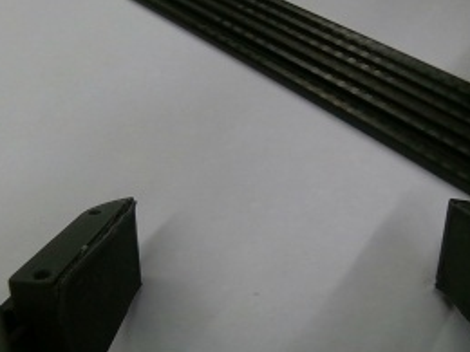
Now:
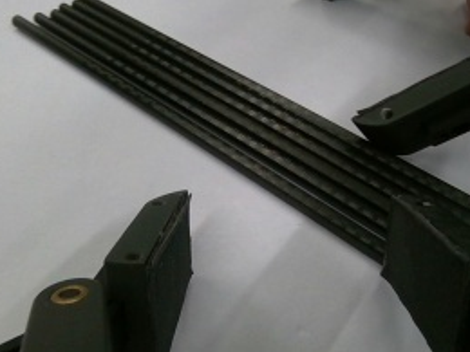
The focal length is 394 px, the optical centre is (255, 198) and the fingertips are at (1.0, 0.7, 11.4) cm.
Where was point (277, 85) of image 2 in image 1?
[389, 41]
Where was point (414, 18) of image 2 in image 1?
out of view
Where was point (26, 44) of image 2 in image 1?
[138, 10]
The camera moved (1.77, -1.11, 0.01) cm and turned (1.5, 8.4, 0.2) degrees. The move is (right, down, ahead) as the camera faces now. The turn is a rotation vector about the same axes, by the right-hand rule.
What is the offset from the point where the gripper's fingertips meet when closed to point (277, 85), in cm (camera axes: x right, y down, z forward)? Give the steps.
Match in image 1: (389, 41)
Lens distortion: small
With the camera's turn undone = (389, 41) rotated by (-1.5, -8.4, -0.2) degrees = (326, 58)
Parallax in x = 326 - 277 = 49 px
Pixels from centre = 326 - 255 = 71 px
Depth = (focal length * move right - pixels from centre * move ahead) / parallax = (394 * 1.77 - 71 * 0.01) / 49 = (697.38 - 0.71) / 49 = 696.67 / 49 = 14.2 cm
Right of the camera = (x - centre x) * depth / focal length = (277 - 255) * 14.2 / 394 = 0.8 cm
Down from the camera = (y - centre y) * depth / focal length = (85 - 198) * 14.2 / 394 = -4.1 cm
Offset = (right, down, depth) - fingertips = (0.8, -4.1, 14.2) - (1.0, 0.7, 11.4) = (-0.2, -4.8, 2.8) cm
Between the fingers? no
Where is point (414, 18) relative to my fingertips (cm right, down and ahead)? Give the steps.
Match in image 1: out of view, so can't triangulate
Depth by eye: about 17.8 cm
Right of the camera = (x - centre x) * depth / focal length = (414 - 255) * 17.8 / 394 = 7.2 cm
Down from the camera = (y - centre y) * depth / focal length = (18 - 198) * 17.8 / 394 = -8.1 cm
Offset = (right, down, depth) - fingertips = (7.2, -8.1, 17.8) - (1.0, 0.7, 11.4) = (6.2, -8.8, 6.4) cm
Between the fingers? no
